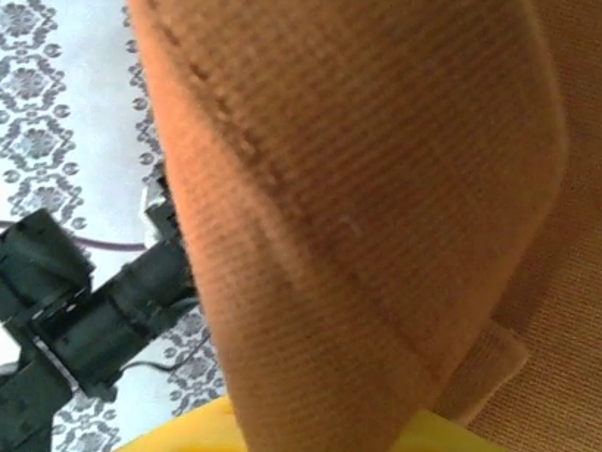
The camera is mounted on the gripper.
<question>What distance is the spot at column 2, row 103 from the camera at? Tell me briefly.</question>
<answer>21.9 in or so.</answer>
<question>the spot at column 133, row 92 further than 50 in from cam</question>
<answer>no</answer>
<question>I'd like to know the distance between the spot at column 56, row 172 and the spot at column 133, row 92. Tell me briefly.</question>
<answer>About 4.5 in.</answer>
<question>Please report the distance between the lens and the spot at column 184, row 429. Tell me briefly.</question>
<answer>3.0 in or so.</answer>
